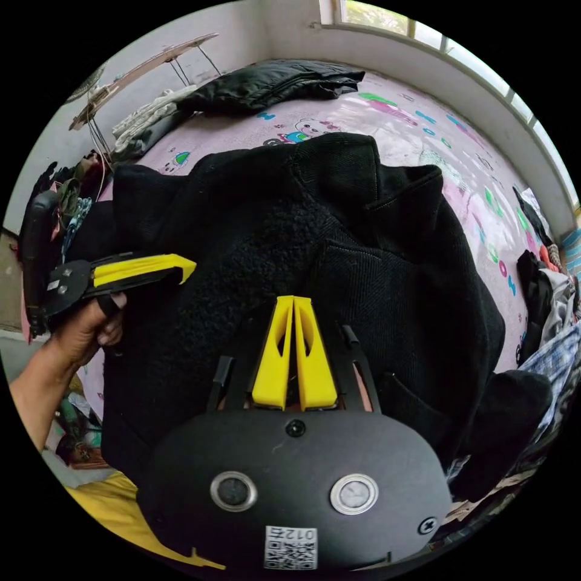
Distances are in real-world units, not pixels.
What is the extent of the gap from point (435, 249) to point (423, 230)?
2.6cm

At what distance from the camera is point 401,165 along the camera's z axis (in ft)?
0.73

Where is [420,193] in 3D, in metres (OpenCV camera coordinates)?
(0.150, -0.118, 0.141)

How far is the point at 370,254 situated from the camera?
167mm

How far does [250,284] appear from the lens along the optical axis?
0.17 m

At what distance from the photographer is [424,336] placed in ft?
0.48

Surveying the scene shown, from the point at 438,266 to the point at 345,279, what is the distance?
0.11 meters

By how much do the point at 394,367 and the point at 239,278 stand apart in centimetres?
18.2

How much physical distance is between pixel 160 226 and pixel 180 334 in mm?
132

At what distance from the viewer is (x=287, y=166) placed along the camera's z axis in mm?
164

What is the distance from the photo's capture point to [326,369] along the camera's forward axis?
0.224 ft

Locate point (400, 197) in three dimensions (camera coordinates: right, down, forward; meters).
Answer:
(0.132, -0.118, 0.160)

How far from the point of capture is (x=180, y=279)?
169 mm

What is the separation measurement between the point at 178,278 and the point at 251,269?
8.8cm

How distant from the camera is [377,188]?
166 millimetres

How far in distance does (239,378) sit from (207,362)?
0.399 feet

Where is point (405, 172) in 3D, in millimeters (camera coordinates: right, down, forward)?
(177, -190, 187)

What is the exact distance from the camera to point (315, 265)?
0.17 meters
